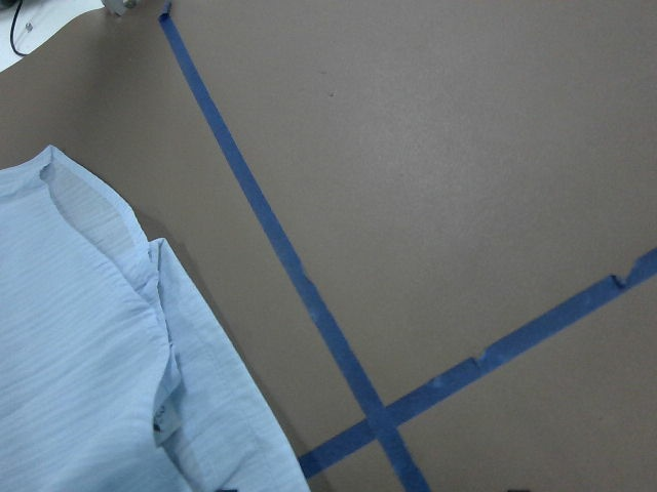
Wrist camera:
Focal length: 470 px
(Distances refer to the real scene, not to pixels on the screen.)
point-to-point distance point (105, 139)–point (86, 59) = 93mm
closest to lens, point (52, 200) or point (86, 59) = point (52, 200)
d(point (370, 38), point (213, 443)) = 263mm
